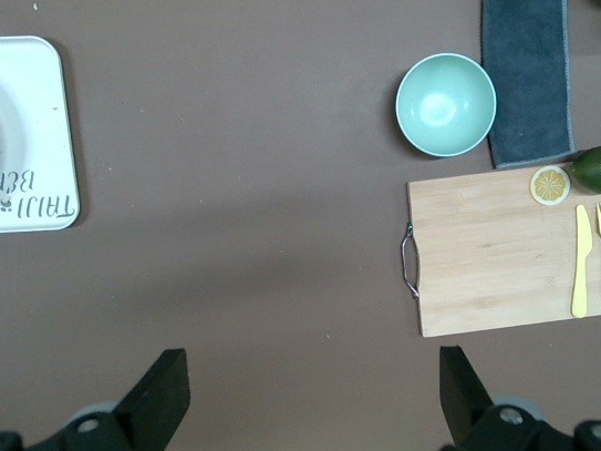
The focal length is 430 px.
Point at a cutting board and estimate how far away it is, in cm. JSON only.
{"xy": [497, 252], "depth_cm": 62.7}
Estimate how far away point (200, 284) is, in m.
0.626
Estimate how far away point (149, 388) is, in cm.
12.1
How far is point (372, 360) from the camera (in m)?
0.650
